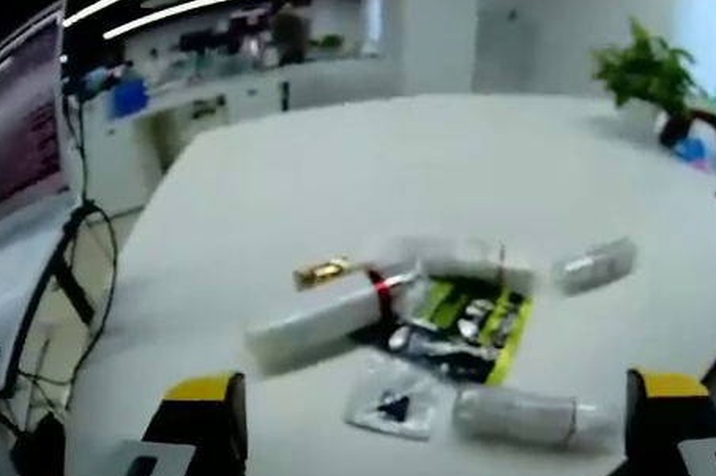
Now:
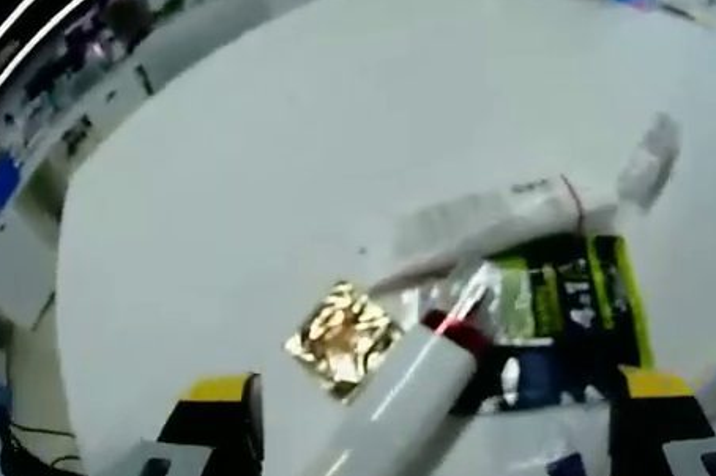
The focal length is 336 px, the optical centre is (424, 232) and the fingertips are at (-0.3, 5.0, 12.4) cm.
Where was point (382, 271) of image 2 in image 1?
[367, 258]
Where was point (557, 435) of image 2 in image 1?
[410, 382]
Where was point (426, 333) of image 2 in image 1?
[364, 283]
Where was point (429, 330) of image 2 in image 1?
[368, 282]
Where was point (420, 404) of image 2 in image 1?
[334, 320]
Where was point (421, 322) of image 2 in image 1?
[365, 274]
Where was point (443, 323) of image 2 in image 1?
[378, 285]
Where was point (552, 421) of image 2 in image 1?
[412, 372]
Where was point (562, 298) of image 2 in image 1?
[460, 312]
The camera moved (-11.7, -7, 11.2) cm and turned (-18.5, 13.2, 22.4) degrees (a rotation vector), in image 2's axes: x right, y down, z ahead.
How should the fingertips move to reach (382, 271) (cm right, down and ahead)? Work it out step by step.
Same point in image 1: (367, 258)
Lens distortion: small
Corrected for the turn = (367, 258) rotated by (18.5, -13.2, -22.4) degrees = (276, 186)
Disparity in x = 276 - 382 = -106 px
Pixels from centre = 276 - 424 = -148 px
Depth = (focal length * move right - pixels from centre * move ahead) / disparity = (336 * (-11.7) - (-148) * 11.2) / (-106) = (-3931.2 - (-1657.6)) / (-106) = -2273.6 / (-106) = 21.4 cm
Right of the camera = (x - centre x) * depth / focal length = (382 - 424) * 21.4 / 336 = -2.7 cm
Down from the camera = (y - centre y) * depth / focal length = (271 - 232) * 21.4 / 336 = 2.5 cm
From the fingertips = (right, down, depth) - fingertips = (-2.7, 2.5, 21.4) - (-0.3, 5.0, 12.4) = (-2.4, -2.5, 9.0) cm
Is that point where the fingertips would close? no
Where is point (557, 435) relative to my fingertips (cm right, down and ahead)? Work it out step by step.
Same point in image 1: (410, 382)
Lens distortion: too large to triangulate
Depth: about 15.0 cm
Right of the camera: about 7.3 cm
Down from the camera: about 11.3 cm
From the fingertips = (right, down, depth) - fingertips = (7.3, 11.3, 15.0) - (-0.3, 5.0, 12.4) = (7.6, 6.3, 2.6) cm
Is that point where the fingertips would close? no
